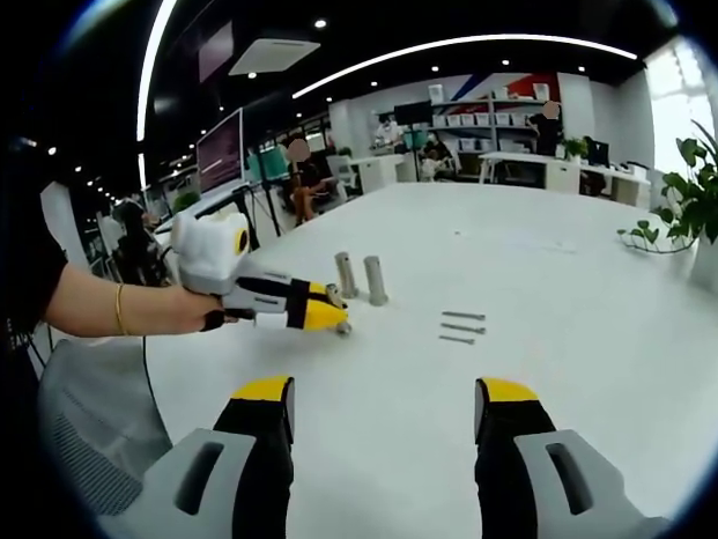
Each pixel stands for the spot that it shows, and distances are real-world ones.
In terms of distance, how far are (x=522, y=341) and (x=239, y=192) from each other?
706 millimetres

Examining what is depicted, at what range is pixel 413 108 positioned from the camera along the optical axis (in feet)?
11.055

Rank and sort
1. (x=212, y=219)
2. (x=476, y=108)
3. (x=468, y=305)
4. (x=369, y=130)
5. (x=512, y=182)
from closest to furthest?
(x=212, y=219) < (x=468, y=305) < (x=512, y=182) < (x=476, y=108) < (x=369, y=130)

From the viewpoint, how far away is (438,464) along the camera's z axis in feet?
0.431

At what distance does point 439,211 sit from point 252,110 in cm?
178.7

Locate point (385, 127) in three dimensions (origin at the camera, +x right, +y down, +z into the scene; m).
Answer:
(0.516, -2.940, 4.470)

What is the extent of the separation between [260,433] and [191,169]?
6.228 meters

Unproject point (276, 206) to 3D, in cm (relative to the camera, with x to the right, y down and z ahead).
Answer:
(-74.2, -56.5, 207.6)

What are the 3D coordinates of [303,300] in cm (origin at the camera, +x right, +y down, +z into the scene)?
(-5.6, 3.1, 24.3)

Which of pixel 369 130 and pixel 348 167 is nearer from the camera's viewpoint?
pixel 348 167

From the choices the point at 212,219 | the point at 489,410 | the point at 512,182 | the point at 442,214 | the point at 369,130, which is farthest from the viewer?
the point at 369,130

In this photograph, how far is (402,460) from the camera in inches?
5.55

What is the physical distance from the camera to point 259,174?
173.6 centimetres

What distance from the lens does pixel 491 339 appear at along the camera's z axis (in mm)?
227

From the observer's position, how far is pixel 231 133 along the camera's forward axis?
0.597 metres

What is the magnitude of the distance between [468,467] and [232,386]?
25.0cm

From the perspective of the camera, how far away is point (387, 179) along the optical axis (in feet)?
11.829

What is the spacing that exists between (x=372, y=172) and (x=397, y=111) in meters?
1.297

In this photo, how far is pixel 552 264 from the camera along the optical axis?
12.47 inches

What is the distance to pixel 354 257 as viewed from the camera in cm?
47.4

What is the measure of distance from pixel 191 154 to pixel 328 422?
6.269m

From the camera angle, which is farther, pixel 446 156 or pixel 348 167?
pixel 446 156

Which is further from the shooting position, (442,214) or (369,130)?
(369,130)
